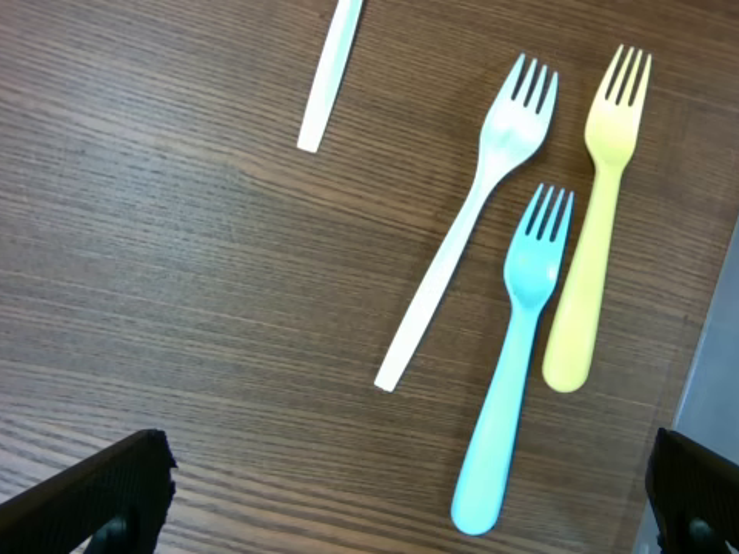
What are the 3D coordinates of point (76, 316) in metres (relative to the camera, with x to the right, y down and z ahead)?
(-0.123, 0.017, 0.220)

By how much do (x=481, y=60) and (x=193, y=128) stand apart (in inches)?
5.25

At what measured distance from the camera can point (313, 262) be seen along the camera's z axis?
0.22 metres

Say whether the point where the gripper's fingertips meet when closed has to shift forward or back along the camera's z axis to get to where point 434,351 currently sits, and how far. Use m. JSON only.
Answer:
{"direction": "forward", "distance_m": 0.130}

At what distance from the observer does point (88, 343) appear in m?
0.22

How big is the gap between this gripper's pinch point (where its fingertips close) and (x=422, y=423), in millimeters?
134

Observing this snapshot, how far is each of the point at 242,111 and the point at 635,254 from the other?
0.633ft

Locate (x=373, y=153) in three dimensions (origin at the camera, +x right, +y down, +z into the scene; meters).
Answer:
(0.002, -0.056, 0.226)

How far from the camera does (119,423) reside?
22.0cm

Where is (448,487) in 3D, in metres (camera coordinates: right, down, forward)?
(0.036, 0.095, 0.224)

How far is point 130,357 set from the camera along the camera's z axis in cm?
22.1

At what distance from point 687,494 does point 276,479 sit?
7.05 inches

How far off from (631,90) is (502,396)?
0.16 meters

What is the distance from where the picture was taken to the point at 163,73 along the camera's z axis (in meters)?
0.22

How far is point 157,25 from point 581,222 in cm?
20.9

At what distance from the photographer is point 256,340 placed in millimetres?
222

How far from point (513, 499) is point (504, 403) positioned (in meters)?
0.05

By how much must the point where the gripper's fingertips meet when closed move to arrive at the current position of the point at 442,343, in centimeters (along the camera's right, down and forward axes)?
(2.6, -0.4, 13.0)

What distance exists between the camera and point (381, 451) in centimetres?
22.3

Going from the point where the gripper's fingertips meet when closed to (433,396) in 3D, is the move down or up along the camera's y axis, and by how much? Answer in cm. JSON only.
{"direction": "down", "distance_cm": 2.0}

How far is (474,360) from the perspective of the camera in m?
0.23

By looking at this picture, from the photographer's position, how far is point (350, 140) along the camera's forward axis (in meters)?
0.23
